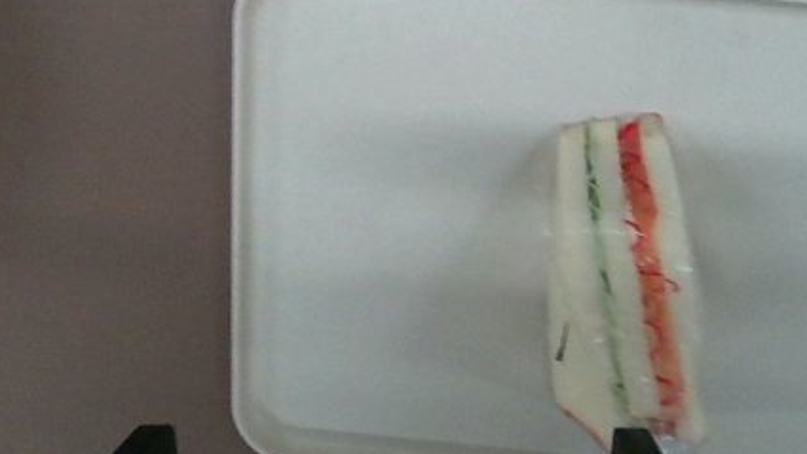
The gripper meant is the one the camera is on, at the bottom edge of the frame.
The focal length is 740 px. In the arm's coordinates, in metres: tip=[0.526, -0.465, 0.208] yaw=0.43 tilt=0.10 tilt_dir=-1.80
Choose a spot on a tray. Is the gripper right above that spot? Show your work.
Tray: at (395, 209)
Where the gripper would land: (453, 204)
Gap right in the image ≈ -0.028 m
Gap up in the image ≈ -0.003 m
Image right, in the arm's axes = (cos(yaw), sin(yaw)) = (cos(0.43), sin(0.43)) = (0.909, 0.417)
Image up, in the arm's axes = (-sin(yaw), cos(yaw)) = (-0.417, 0.909)
Move = gap right * image right + gap up * image up = -0.028 * (0.909, 0.417) + (-0.003) * (-0.417, 0.909) = (-0.024, -0.014) m
Target = tip + move = (0.526, -0.465) + (-0.024, -0.014) = (0.502, -0.479) m
Distance to move = sqrt((-0.024)^2 + (-0.014)^2) = 0.028 m
Lined up (within 0.02 m)? 0.028 >= 0.02, so no
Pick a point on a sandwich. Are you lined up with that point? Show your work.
Sandwich: at (619, 287)
Where the gripper would land: (453, 204)
Gap right in the image ≈ 0.072 m
Gap up in the image ≈ -0.016 m
Image right, in the arm's axes = (cos(yaw), sin(yaw)) = (cos(0.43), sin(0.43)) = (0.909, 0.417)
Image up, in the arm's axes = (-sin(yaw), cos(yaw)) = (-0.417, 0.909)
Move = gap right * image right + gap up * image up = 0.072 * (0.909, 0.417) + (-0.016) * (-0.417, 0.909) = (0.072, 0.015) m
Target = tip + move = (0.526, -0.465) + (0.072, 0.015) = (0.598, -0.450) m
Distance to move = sqrt(0.072^2 + 0.015^2) = 0.074 m
Lined up (within 0.02 m)? 0.074 >= 0.02, so no
